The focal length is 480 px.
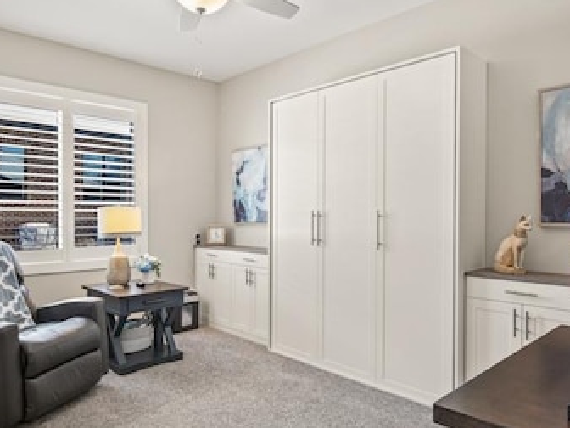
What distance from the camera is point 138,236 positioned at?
16.2ft

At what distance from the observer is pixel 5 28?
4.02 m

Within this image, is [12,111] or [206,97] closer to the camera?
[12,111]

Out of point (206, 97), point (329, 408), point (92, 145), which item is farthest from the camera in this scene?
point (206, 97)

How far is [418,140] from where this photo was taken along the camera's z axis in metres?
3.32

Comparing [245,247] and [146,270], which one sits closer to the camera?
[146,270]

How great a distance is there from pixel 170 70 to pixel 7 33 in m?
1.63

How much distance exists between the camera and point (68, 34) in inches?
165

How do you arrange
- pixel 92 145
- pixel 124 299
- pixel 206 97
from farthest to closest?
pixel 206 97, pixel 92 145, pixel 124 299

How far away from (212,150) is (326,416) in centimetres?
353

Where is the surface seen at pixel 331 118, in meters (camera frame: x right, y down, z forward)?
(0.35, -0.75, 3.85)

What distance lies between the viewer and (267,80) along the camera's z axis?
16.9 feet

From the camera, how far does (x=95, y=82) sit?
4635 mm

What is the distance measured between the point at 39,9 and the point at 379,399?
383 cm

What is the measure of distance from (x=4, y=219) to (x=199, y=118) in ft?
7.80

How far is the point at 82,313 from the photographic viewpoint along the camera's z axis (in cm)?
337

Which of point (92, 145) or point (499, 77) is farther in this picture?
point (92, 145)

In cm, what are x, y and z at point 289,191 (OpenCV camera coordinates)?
(3, -19, 420)

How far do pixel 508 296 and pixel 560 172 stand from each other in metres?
0.85

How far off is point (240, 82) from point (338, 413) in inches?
148

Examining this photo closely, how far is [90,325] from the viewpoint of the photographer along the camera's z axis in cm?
324

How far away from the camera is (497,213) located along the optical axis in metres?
3.39

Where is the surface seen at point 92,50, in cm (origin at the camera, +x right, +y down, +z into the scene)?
(-186, -157, 457)
